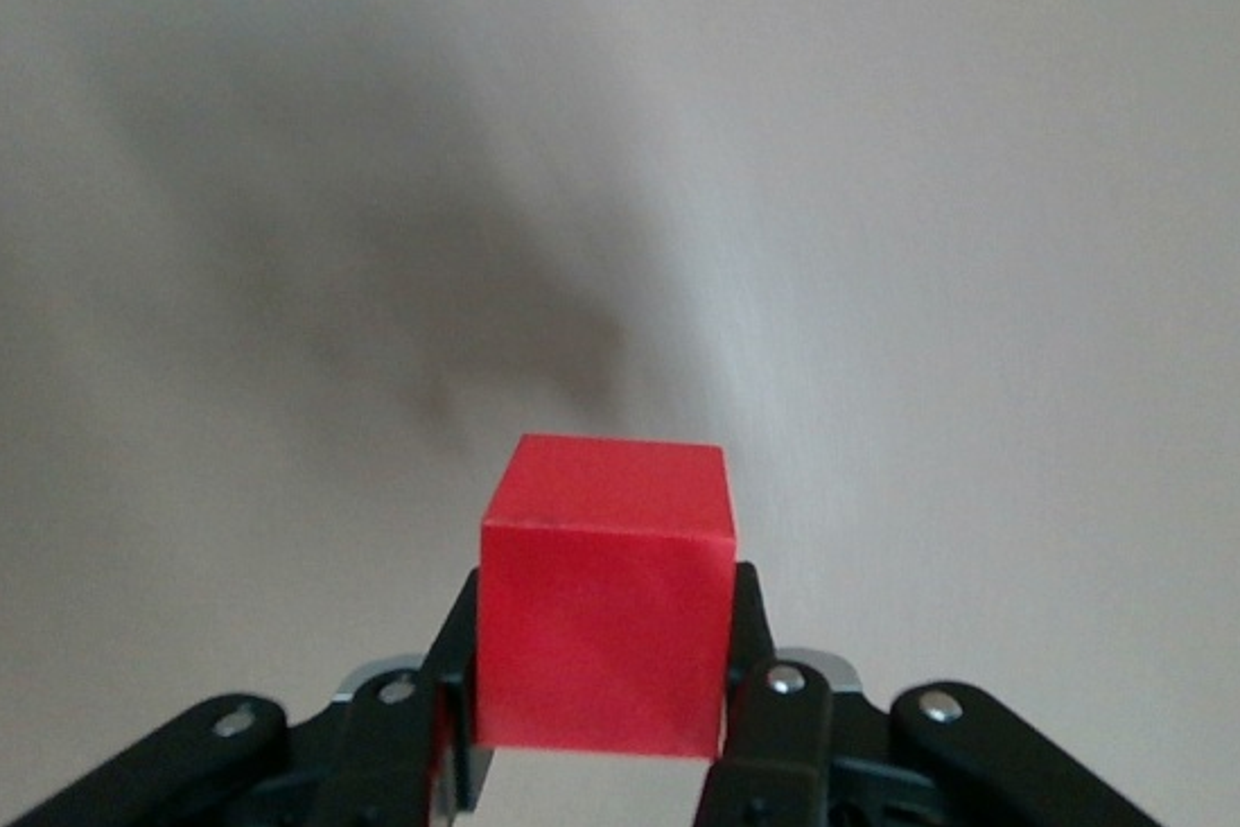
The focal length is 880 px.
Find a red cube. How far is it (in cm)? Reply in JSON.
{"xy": [606, 570], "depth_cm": 11.8}
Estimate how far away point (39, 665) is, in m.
0.22
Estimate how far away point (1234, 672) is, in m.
0.25
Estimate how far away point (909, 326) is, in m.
0.23
